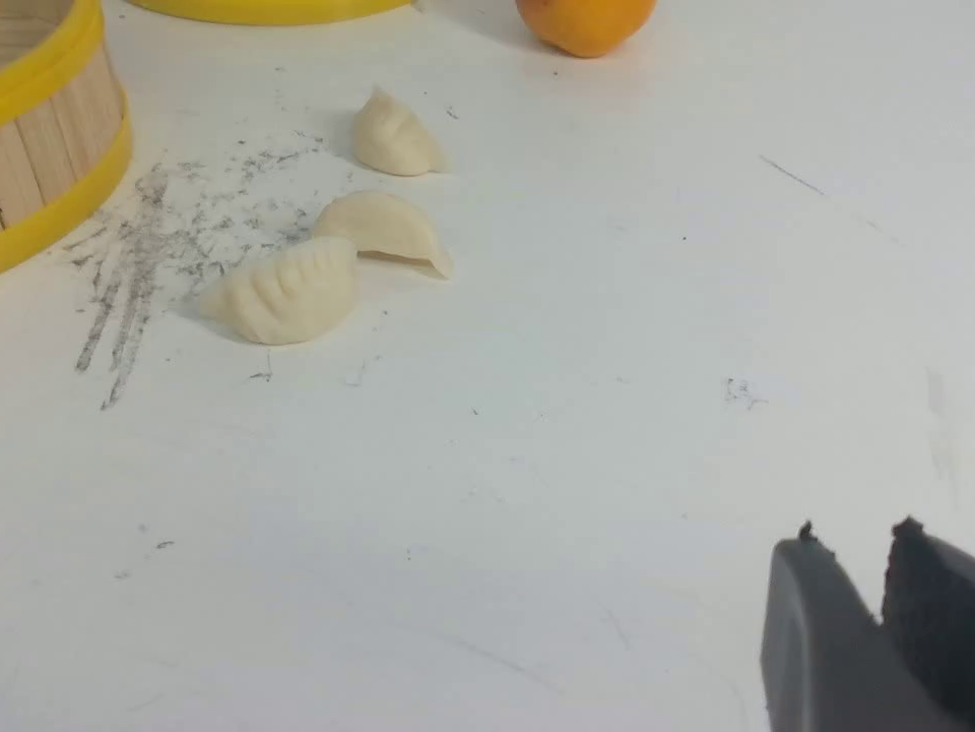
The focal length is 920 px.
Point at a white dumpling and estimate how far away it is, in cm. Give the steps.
Position in the image: (284, 298)
Edges: (220, 320), (355, 273)
Size in the image = √((355 − 220)² + (320 − 273)²) = 143 px
True size ≈ 5.0 cm
Distance from the camera = focal length × true size ÷ size in the image = 920 × 5.0 ÷ 143 = 32.2 cm
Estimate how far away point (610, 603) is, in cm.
24.9
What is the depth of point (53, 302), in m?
0.337
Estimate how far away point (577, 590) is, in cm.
25.2
